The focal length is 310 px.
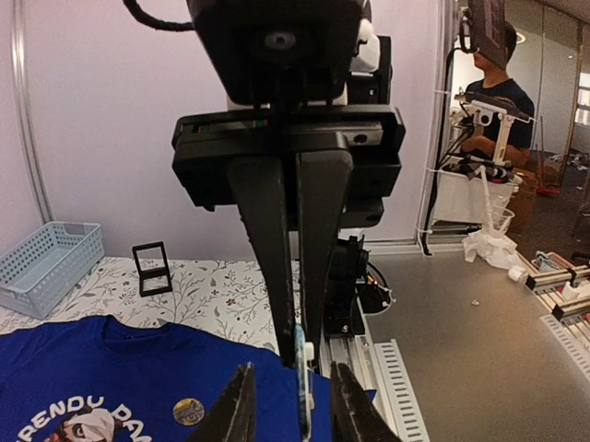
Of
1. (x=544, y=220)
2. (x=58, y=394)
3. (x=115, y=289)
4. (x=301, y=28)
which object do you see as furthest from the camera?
(x=544, y=220)

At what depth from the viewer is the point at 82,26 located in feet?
1.725

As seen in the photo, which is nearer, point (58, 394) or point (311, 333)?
point (311, 333)

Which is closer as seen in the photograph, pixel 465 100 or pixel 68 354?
pixel 68 354

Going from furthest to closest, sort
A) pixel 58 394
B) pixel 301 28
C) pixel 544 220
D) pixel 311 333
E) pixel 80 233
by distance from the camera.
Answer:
pixel 544 220
pixel 80 233
pixel 58 394
pixel 311 333
pixel 301 28

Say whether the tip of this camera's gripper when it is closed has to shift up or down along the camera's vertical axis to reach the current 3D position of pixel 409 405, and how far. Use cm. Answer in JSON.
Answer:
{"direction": "down", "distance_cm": 20.9}

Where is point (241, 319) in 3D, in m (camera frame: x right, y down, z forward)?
(-0.089, 0.182, 0.535)

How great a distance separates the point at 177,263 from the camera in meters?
0.695

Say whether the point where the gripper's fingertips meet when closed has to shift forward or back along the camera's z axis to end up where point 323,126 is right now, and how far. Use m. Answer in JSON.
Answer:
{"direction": "forward", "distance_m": 0.031}

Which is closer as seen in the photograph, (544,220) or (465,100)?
(465,100)

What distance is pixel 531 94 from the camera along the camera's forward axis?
316.9cm

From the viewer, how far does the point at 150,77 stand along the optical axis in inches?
23.36

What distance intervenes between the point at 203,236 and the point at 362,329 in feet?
1.472

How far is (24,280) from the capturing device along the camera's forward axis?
1.899 ft

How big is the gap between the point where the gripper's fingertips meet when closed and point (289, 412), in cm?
33.7

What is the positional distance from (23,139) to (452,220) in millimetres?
1229

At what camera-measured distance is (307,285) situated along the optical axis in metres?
0.108

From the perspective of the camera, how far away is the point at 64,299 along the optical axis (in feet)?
1.780

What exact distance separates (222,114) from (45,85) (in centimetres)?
79.8

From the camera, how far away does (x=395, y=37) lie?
567 millimetres

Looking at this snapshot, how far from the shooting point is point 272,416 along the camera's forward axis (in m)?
0.353

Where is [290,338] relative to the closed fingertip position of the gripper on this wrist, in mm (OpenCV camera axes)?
(-1, -10, 10)

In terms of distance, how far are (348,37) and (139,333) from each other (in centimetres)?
55.7

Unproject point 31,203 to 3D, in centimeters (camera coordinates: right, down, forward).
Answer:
(-71.9, -3.8, 66.3)

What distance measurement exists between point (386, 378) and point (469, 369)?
0.141 meters

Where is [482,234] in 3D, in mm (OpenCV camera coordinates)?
(472, 43, 682)

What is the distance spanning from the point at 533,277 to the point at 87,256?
1040mm
